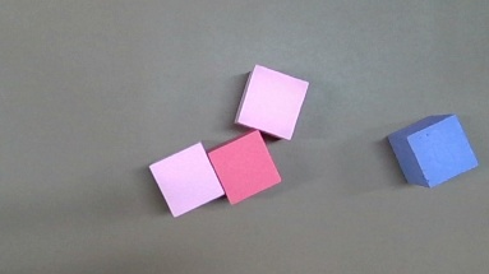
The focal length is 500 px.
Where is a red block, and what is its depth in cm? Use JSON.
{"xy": [243, 163], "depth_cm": 51.3}
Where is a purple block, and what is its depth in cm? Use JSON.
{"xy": [433, 151], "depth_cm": 51.8}
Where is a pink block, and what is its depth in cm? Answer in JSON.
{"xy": [273, 93], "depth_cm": 50.8}
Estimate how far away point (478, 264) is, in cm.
59.6
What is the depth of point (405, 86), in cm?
57.3
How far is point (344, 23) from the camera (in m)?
0.564
